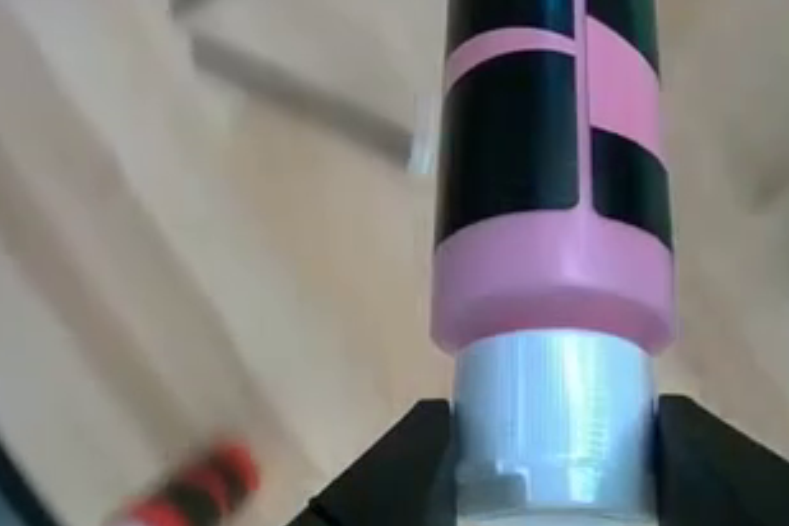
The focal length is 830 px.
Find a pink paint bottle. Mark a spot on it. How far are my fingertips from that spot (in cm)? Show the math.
Where the fingertips would meet: at (571, 445), depth ≈ 10.9 cm
Pink paint bottle: at (555, 302), depth ≈ 9.9 cm
Ahead = object depth - fingertip depth = 9.9 - 10.9 = -1.0 cm
Right of the fingertips ≈ -0.3 cm
Down from the fingertips ≈ -1.9 cm
Distance = √(ahead² + right² + down²) = √((-1.0)² + (-0.3)² + (-1.9)²) = 2.2 cm
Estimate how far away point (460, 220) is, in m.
0.108
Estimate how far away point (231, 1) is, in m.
0.341
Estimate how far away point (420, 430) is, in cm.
9.4
